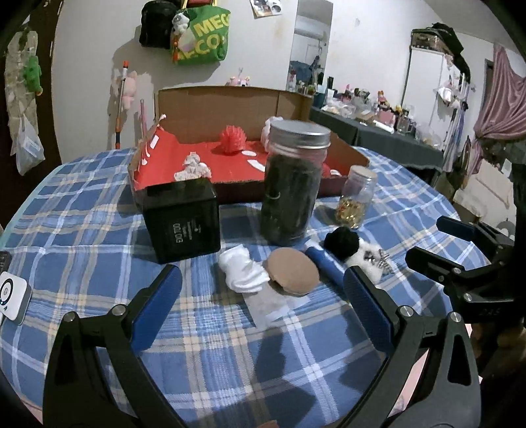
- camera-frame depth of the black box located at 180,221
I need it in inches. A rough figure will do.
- about 7 inches
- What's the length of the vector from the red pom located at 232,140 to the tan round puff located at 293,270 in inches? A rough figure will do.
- about 11 inches
